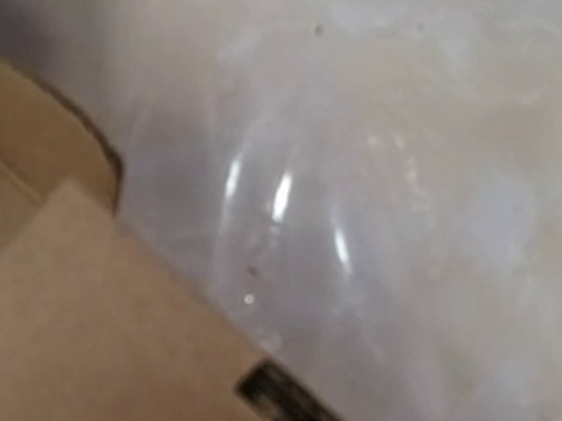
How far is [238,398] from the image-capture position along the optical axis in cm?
10.1

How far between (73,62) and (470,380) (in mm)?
88

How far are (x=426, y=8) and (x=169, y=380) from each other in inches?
3.65

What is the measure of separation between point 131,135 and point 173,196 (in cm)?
1.3

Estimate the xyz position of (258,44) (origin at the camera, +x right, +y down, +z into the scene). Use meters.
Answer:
(-0.004, -0.029, 0.162)

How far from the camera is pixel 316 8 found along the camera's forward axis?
16.3 centimetres

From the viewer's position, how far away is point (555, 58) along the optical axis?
164 millimetres

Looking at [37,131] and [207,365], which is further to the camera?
[37,131]

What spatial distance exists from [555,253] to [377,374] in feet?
0.124

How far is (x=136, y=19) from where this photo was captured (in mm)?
161

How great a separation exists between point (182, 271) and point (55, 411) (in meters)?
0.057

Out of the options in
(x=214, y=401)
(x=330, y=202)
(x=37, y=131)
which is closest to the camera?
(x=214, y=401)

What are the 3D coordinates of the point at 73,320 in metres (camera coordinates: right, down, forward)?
(-0.023, 0.012, 0.101)

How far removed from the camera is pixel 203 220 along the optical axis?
156mm

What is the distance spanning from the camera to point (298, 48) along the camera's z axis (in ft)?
0.531

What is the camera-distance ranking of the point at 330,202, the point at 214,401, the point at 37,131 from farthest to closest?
the point at 330,202
the point at 37,131
the point at 214,401

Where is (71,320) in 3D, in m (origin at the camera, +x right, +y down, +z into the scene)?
(-0.023, 0.012, 0.101)

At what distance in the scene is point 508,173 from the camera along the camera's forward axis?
0.160 meters

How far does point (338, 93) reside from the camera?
0.161 metres

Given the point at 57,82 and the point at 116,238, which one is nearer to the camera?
the point at 116,238

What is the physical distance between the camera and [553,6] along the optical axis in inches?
6.51

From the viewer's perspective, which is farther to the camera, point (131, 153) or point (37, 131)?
point (131, 153)
